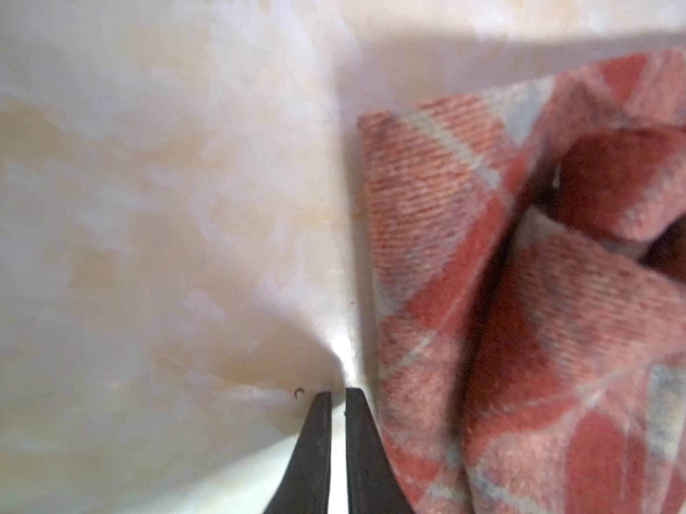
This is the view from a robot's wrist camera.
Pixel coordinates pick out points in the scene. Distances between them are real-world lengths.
How far is the point at column 94, row 240 away from the point at column 289, row 52?
2.5 inches

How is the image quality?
The image is somewhat soft and grainy, with bright glare at the bottom.

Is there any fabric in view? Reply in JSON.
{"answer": "yes"}

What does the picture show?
A crumpled red and white plaid cloth lies on a shiny cream marbled surface, with dark gripper tips at the bottom edge.

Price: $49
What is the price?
The price is $49.

